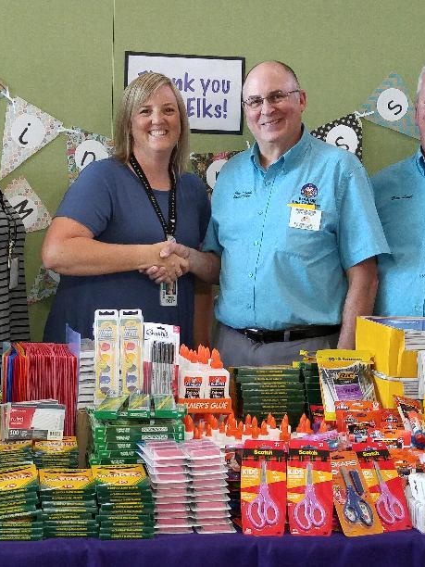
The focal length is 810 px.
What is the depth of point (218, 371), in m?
2.461
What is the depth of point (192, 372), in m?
2.449
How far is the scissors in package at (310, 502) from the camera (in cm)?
190.6
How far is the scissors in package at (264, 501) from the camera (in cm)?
190.1
